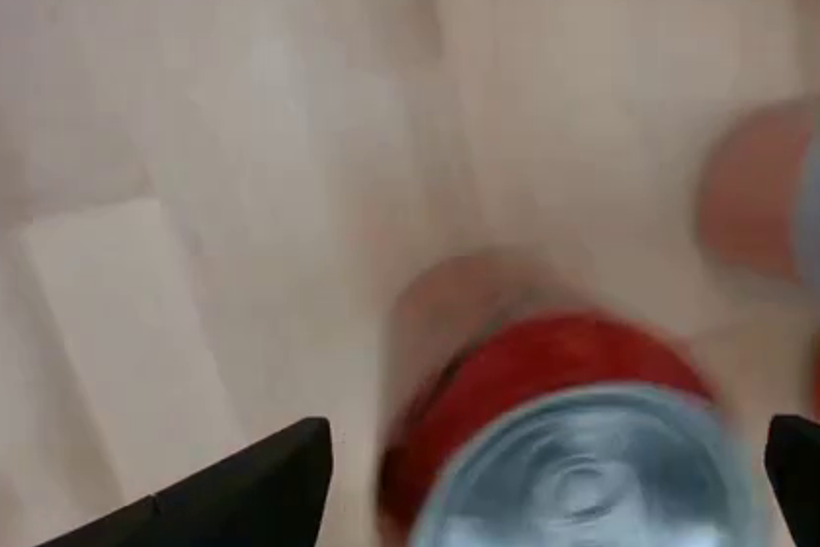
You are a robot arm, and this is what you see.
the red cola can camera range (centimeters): 8.3
